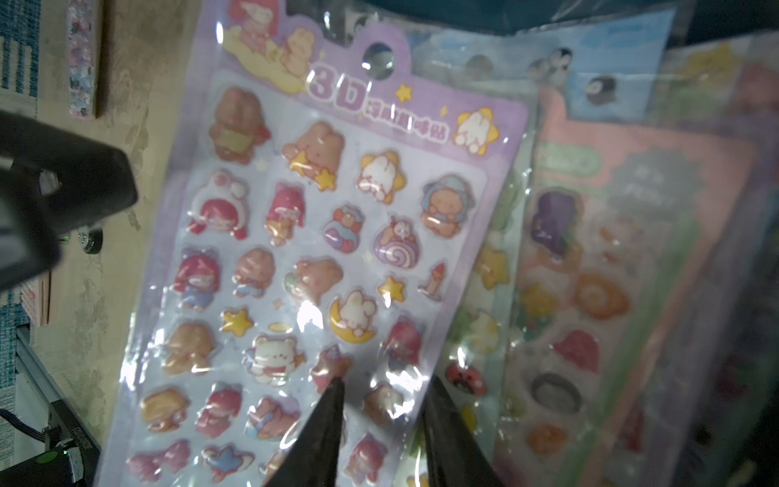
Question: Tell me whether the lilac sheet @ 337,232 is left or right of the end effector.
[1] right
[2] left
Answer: 2

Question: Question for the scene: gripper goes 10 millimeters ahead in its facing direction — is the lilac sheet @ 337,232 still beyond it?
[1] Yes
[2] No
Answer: 1

